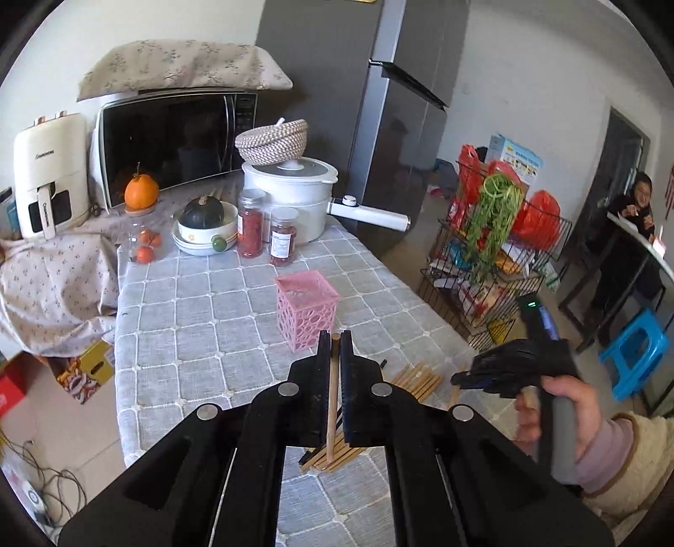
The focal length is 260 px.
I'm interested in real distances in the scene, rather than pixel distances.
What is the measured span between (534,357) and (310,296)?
0.326 m

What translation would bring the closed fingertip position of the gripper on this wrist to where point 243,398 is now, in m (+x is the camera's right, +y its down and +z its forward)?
(-0.128, 0.136, 0.182)

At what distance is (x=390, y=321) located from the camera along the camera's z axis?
486 millimetres

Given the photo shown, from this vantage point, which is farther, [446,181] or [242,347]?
[446,181]

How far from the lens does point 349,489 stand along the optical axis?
23.1cm

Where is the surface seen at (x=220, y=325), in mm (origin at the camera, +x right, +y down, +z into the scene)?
(-198, 85, 407)

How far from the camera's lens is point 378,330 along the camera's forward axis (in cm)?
46.4

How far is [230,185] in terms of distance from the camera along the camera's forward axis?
741 mm

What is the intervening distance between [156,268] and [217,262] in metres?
0.147

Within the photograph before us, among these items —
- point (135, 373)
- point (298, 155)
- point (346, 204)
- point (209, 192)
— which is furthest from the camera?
point (209, 192)

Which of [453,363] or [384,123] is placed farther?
[384,123]

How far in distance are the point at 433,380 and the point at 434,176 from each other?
2.580 metres

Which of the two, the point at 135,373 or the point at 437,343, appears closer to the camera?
the point at 135,373

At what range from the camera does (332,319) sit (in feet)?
1.306

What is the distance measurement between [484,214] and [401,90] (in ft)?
1.552

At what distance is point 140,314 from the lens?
37.2 cm

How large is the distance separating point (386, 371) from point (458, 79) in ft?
10.191

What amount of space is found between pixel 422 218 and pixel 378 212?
1399mm

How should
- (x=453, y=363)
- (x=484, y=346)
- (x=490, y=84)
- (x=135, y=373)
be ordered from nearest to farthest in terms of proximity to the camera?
(x=135, y=373) → (x=453, y=363) → (x=484, y=346) → (x=490, y=84)

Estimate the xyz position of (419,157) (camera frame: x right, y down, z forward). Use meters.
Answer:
(0.375, -0.535, 1.049)

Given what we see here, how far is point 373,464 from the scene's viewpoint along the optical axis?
26.2cm

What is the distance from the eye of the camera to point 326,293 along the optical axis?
0.398 metres

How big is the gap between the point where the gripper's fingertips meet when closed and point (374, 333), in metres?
0.340

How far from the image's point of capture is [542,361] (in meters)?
0.174

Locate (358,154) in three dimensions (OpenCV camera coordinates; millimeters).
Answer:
(65, -360, 717)

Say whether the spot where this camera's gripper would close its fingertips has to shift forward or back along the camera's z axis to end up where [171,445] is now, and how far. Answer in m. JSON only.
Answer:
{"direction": "back", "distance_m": 0.086}

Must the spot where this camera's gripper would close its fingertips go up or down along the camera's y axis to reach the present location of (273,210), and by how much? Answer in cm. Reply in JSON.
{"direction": "up", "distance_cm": 16.8}
